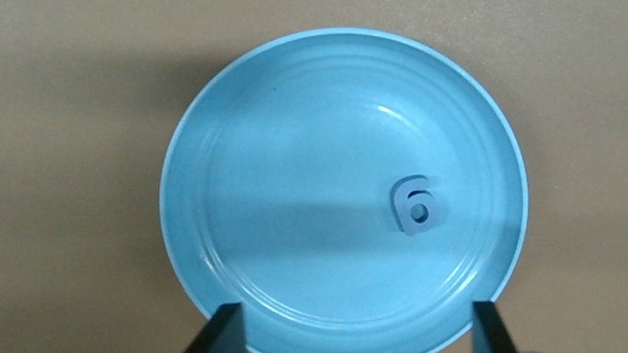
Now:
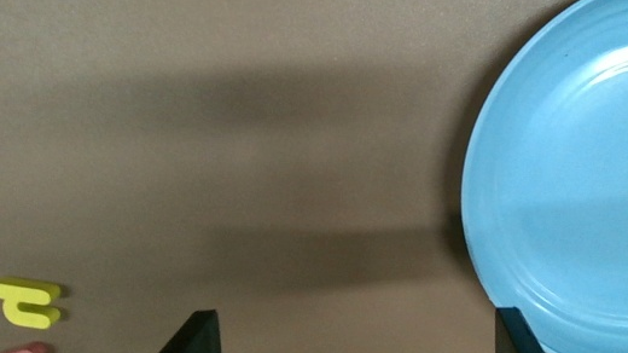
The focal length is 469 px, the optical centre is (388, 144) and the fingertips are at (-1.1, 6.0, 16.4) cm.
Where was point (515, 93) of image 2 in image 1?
[218, 111]
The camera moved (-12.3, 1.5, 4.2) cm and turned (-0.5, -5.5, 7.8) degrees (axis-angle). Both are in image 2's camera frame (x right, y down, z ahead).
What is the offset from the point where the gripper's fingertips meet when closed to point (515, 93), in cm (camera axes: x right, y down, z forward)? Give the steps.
Match in image 1: (218, 111)
Lens distortion: small
Without the rotation = (218, 111) rotated by (0.5, 5.5, -7.8) degrees = (264, 128)
Parallax in x = 264 - 515 = -251 px
Pixels from centre = 264 - 388 = -124 px
Depth = (focal length · move right - pixels from centre · move ahead) / parallax = (469 · (-12.3) - (-124) · 4.2) / (-251) = (-5768.7 - (-520.8)) / (-251) = -5247.9 / (-251) = 20.9 cm
Right of the camera = (x - centre x) · depth / focal length = (515 - 388) · 20.9 / 469 = 5.7 cm
Down from the camera = (y - centre y) · depth / focal length = (93 - 144) · 20.9 / 469 = -2.3 cm
From the fingertips = (right, down, depth) - fingertips = (5.7, -2.3, 20.9) - (-1.1, 6.0, 16.4) = (6.8, -8.3, 4.5) cm
If I closed now, would that point be between the fingertips? no
